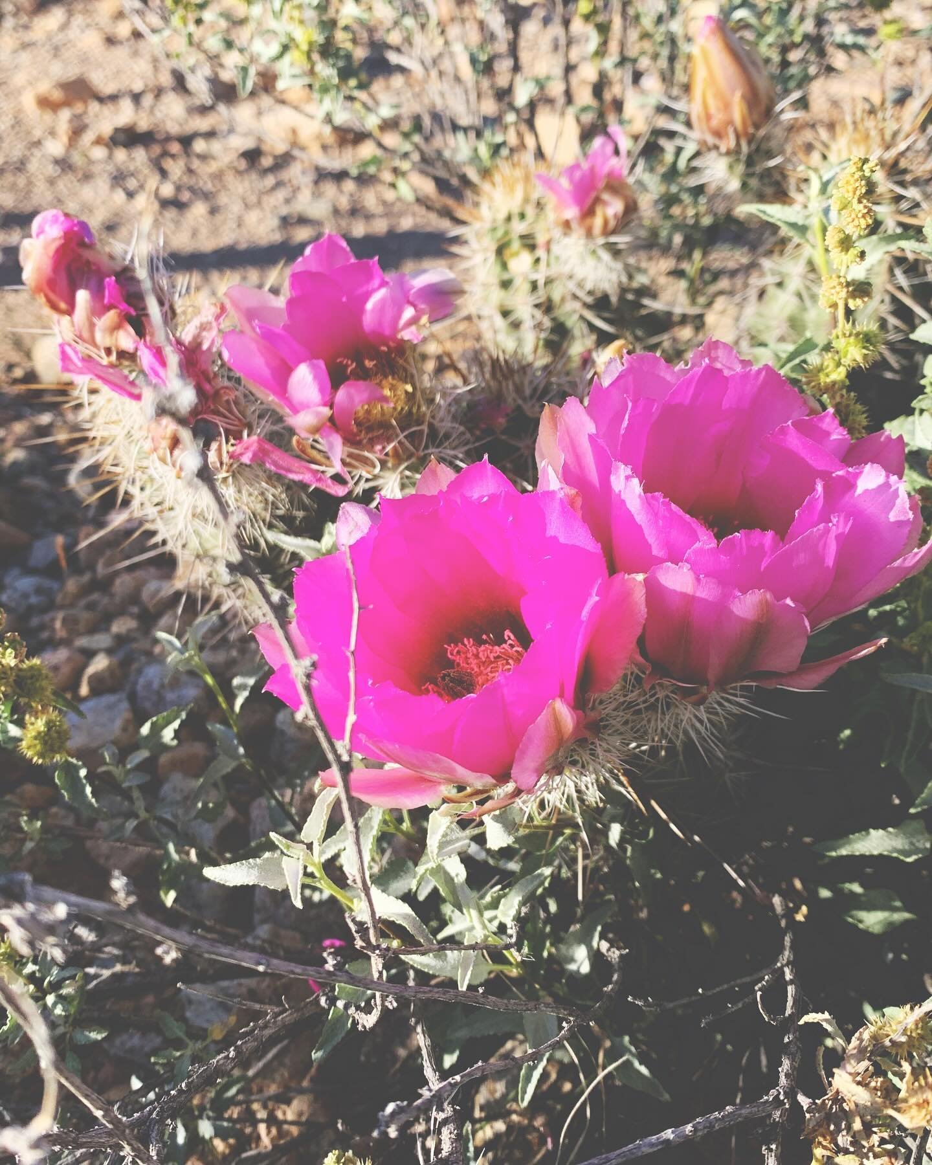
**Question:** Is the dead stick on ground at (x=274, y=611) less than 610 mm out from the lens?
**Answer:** Yes.

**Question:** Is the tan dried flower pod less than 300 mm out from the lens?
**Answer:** No.

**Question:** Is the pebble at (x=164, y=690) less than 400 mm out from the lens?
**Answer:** No.

